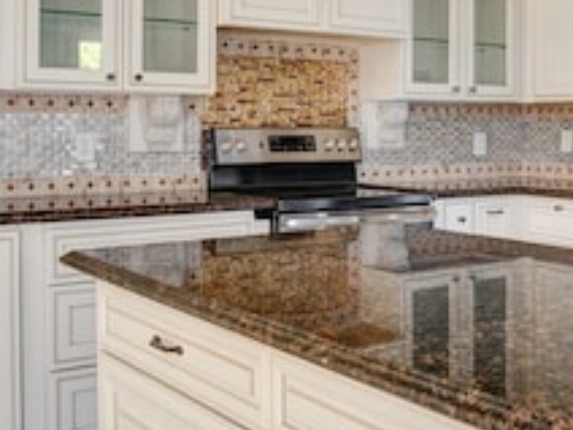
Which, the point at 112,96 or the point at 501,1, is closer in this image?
the point at 112,96

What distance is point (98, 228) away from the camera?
338 cm

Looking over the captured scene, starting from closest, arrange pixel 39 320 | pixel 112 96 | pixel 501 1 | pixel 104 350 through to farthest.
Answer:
pixel 104 350
pixel 39 320
pixel 112 96
pixel 501 1

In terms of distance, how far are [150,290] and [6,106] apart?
2230 mm

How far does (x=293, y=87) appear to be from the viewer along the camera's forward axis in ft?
14.6

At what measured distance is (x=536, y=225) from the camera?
4.43 metres

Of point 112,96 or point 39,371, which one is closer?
point 39,371

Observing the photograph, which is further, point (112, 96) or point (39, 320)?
point (112, 96)

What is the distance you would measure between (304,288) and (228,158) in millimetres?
2493

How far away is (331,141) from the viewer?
4.52 m

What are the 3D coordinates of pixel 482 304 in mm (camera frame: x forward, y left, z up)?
(1575, -325, -147)

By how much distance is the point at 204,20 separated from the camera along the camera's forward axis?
3858 mm

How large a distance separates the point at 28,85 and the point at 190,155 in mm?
837

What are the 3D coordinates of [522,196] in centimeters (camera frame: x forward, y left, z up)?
(445, -112, 9)

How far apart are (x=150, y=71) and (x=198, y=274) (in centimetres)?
203

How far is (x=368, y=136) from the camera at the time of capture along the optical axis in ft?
15.5

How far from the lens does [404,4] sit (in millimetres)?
4274

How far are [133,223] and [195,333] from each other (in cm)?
173

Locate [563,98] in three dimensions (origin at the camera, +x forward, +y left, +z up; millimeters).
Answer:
(4624, -1375, 575)

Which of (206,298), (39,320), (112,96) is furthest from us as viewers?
(112,96)

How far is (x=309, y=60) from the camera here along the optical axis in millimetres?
4506

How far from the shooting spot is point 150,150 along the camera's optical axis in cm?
410

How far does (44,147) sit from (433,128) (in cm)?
201
